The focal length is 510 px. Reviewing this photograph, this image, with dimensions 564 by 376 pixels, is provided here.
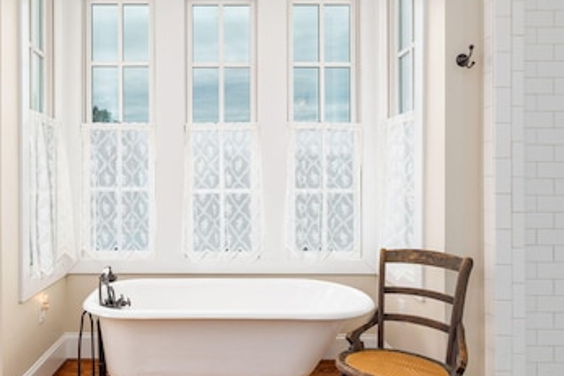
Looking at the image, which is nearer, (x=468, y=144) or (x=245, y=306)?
(x=468, y=144)

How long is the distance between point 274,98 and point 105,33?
1207 millimetres

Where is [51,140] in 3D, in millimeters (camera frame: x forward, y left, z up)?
(2908, 1364, 278)

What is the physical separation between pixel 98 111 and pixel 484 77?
231 cm

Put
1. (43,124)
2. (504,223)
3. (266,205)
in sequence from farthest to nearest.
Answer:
(266,205), (43,124), (504,223)

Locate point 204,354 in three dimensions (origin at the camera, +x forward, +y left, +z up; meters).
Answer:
(2.45, 0.38, -0.81)

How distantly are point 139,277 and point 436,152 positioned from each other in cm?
194

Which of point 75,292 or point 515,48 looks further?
point 75,292

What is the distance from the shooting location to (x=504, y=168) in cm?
230

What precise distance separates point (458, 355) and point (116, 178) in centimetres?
221

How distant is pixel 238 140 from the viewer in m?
3.27

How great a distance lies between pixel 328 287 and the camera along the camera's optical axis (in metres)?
2.99

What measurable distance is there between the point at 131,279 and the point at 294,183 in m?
1.21

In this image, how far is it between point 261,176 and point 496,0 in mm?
1608

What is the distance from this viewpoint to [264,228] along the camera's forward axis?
10.7 ft

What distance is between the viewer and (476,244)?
7.95ft

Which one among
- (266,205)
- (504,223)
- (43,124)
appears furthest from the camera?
(266,205)

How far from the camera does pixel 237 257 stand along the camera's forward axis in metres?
3.26

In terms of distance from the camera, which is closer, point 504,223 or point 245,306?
point 504,223

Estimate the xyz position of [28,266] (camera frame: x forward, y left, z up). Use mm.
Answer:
(2564, 1331, -411)

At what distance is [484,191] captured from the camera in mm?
2377

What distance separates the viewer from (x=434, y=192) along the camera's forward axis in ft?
8.35

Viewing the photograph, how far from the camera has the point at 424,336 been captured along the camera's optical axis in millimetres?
2648
